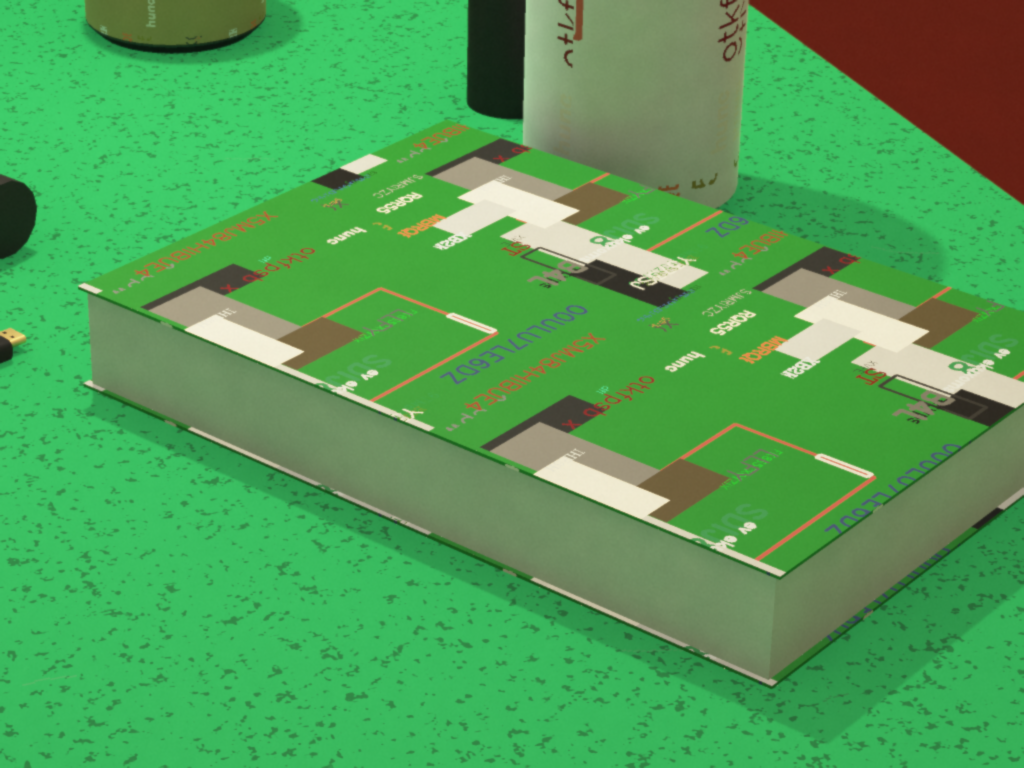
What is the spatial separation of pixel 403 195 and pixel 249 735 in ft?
0.78

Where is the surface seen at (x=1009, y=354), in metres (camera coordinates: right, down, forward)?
(0.133, -0.008, 0.760)

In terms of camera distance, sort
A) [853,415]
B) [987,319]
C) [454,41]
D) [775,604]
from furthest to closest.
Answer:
[454,41] → [987,319] → [853,415] → [775,604]

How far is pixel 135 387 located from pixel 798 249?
19.2 cm

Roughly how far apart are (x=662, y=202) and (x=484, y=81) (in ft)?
0.49

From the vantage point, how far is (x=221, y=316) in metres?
0.77

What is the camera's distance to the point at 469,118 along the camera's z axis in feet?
3.21

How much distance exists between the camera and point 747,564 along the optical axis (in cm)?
66.4

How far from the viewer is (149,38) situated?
1019mm

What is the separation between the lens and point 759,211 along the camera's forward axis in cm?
91.5

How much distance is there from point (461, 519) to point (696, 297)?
0.353ft

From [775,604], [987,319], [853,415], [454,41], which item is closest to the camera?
[775,604]

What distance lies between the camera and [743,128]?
38.39 inches

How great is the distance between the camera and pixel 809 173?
3.091 ft

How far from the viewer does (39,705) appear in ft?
2.17

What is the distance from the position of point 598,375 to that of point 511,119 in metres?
0.25

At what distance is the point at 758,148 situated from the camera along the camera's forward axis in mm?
960

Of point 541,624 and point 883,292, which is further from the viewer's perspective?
point 883,292

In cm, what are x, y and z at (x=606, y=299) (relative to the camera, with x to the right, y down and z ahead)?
(2.6, -2.3, 78.5)

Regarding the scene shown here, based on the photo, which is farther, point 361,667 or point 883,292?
point 883,292

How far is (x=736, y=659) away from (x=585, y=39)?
0.26 m

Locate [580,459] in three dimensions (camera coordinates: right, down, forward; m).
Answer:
(0.017, 0.019, 0.705)
